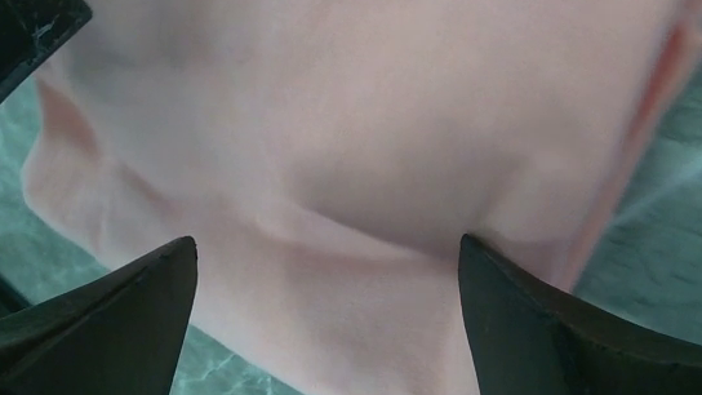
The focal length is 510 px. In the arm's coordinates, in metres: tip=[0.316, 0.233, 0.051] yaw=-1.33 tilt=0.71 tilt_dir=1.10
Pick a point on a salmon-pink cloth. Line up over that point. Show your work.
Salmon-pink cloth: at (325, 79)
Where the gripper would land: (348, 232)
Error right in the picture ≈ -0.006 m
Error up in the picture ≈ 0.048 m
Picture right, in the arm's axes = (cos(yaw), sin(yaw)) = (cos(-1.33), sin(-1.33)) = (0.238, -0.971)
Picture up, in the arm's axes = (-sin(yaw), cos(yaw)) = (0.971, 0.238)
Move = error right · picture right + error up · picture up = -0.006 · (0.238, -0.971) + 0.048 · (0.971, 0.238) = (0.045, 0.017) m
Target = tip + move = (0.316, 0.233) + (0.045, 0.017) = (0.361, 0.250) m
Distance to move = √(0.045² + 0.017²) = 0.048 m
Lined up to begin with (within 0.02 m)? 0.048 ≥ 0.02, so no
